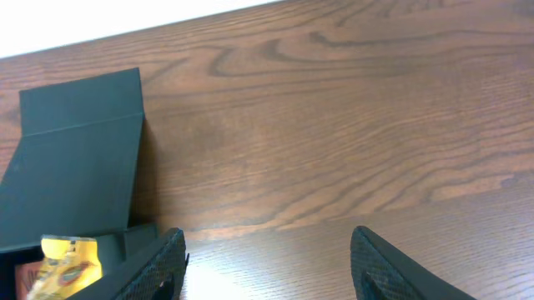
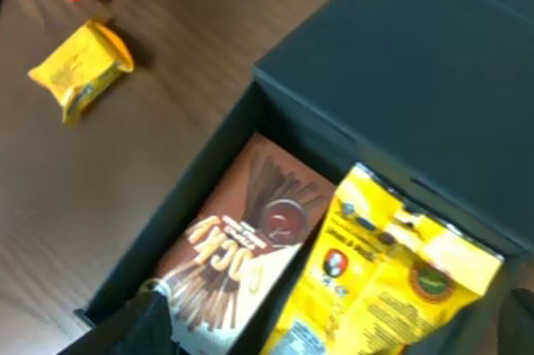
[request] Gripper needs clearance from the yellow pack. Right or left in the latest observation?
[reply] right
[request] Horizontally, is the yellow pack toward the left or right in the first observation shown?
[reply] left
